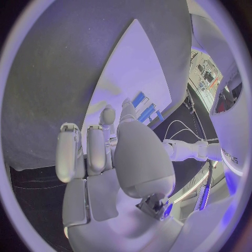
The distance from the camera to point (186, 124) is 56 cm.
Measured from the camera, the closer of point (161, 115) and the task board at pixel (126, 79) is the task board at pixel (126, 79).
The camera sees point (169, 77) at a depth of 16 cm.
The 3D distance between the task board at pixel (126, 79) and point (101, 77) comes to 4 cm.
The camera is separated from point (176, 98) by 34 cm.
